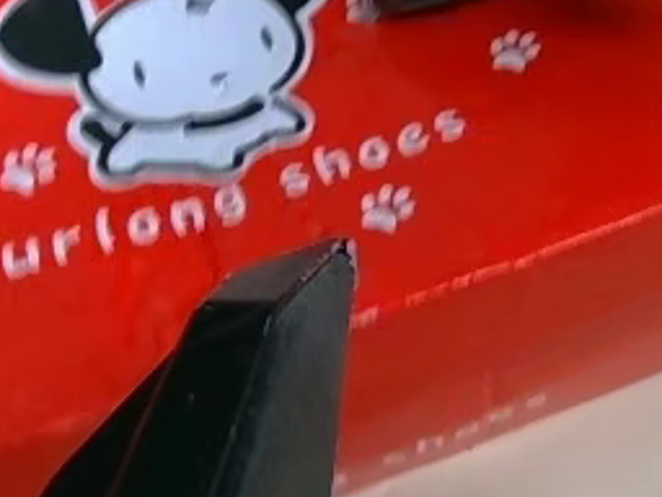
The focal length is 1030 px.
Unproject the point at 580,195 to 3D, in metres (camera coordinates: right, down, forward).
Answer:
(0.046, -0.010, 0.184)

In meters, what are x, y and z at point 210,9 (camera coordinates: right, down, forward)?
(-0.025, -0.051, 0.225)

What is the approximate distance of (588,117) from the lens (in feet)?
0.635

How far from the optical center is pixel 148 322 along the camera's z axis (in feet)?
0.600

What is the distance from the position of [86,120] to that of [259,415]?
150 mm

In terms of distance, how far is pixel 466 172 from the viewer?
0.191m

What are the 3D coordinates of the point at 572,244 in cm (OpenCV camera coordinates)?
(4.4, -0.1, 17.9)

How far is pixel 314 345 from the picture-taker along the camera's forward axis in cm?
8.7

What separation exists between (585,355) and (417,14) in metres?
0.082

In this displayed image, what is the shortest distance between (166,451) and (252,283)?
0.070 feet

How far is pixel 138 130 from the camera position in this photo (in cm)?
20.8

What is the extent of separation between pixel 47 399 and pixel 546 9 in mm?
123

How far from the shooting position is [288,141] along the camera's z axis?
20.2 centimetres

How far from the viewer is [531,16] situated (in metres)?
0.210

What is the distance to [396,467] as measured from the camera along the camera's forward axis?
23.1cm

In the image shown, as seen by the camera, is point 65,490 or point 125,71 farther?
point 125,71

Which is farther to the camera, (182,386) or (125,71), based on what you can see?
(125,71)

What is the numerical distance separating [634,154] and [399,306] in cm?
5.4

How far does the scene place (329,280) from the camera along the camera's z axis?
0.312ft

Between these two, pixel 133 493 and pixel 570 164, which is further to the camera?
pixel 570 164

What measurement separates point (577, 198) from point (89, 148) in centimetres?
9.4
